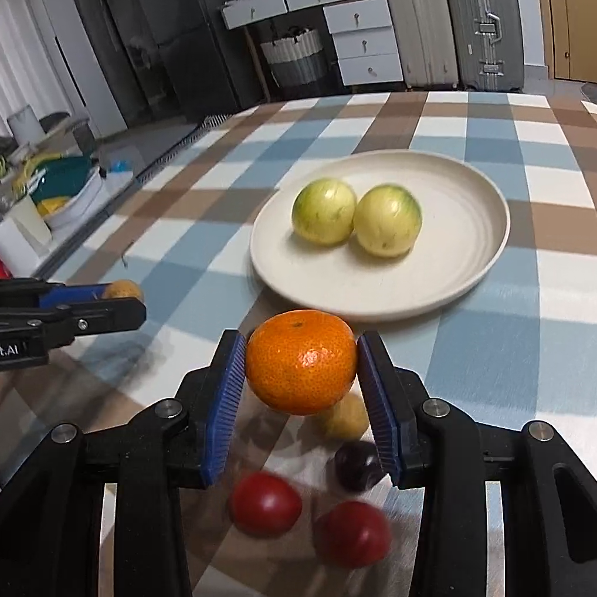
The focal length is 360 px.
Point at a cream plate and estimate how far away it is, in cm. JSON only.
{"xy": [467, 219], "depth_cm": 26.2}
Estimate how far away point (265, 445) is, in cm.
17.6
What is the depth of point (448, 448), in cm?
6.3
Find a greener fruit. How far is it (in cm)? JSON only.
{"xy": [324, 208], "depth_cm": 25.5}
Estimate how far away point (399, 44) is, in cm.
153.6
